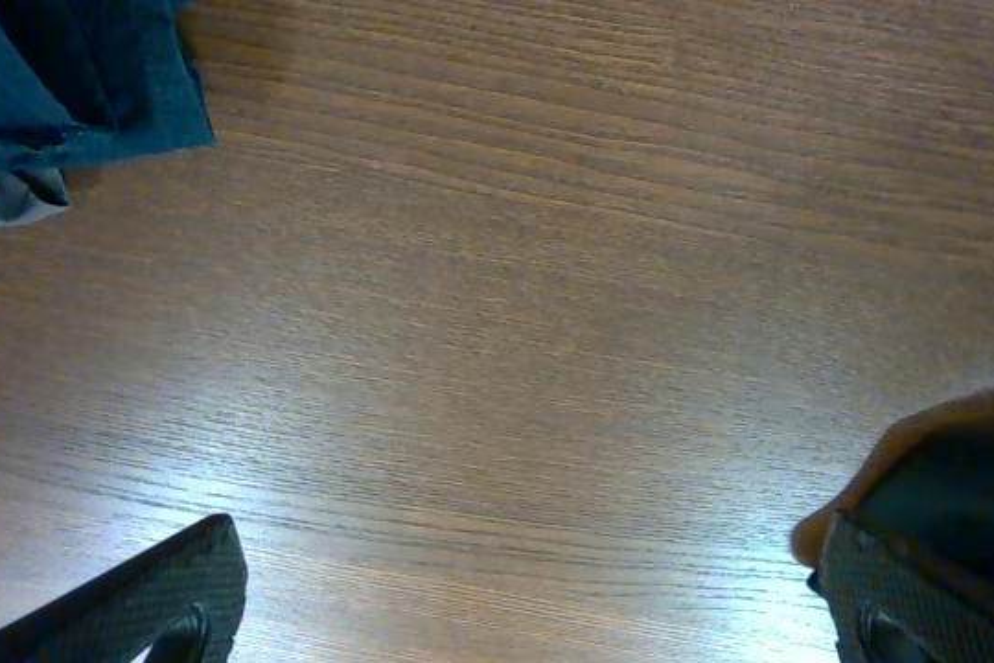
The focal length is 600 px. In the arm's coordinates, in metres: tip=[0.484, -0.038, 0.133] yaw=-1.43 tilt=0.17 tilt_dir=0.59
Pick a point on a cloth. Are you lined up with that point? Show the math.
Cloth: at (76, 94)
Going straight down, the gripper lands at: (561, 311)
Error right in the image ≈ -0.145 m
Error up in the image ≈ 0.074 m
Image right, in the arm's axes = (cos(yaw), sin(yaw)) = (cos(-1.43), sin(-1.43)) = (0.140, -0.990)
Image up, in the arm's axes = (-sin(yaw), cos(yaw)) = (0.990, 0.140)
Move = error right × image right + error up × image up = -0.145 × (0.140, -0.990) + 0.074 × (0.990, 0.140) = (0.053, 0.154) m
New position = tip + move = (0.484, -0.038) + (0.053, 0.154) = (0.537, 0.116) m
Distance to move = √(0.053² + 0.154²) = 0.163 m
Lined up (within 0.02 m)? 0.163 ≥ 0.02, so no
